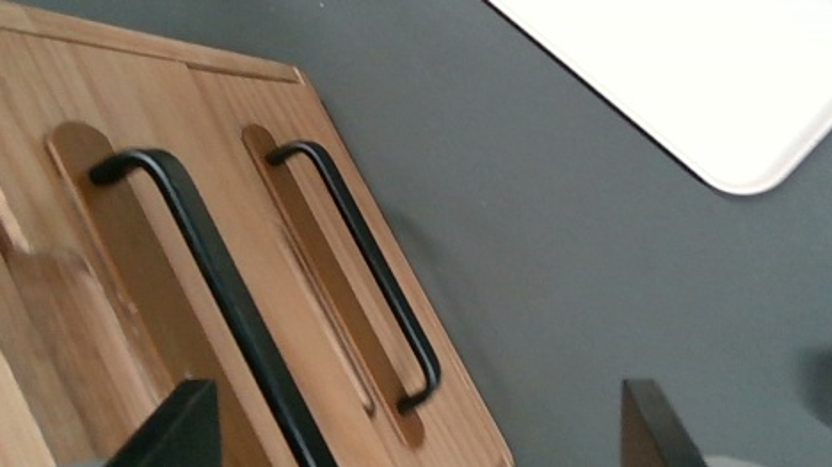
Q: How far does the handle at (166, 169) sit from the gripper fingertips (cm)? Just the number.
A: 14.9
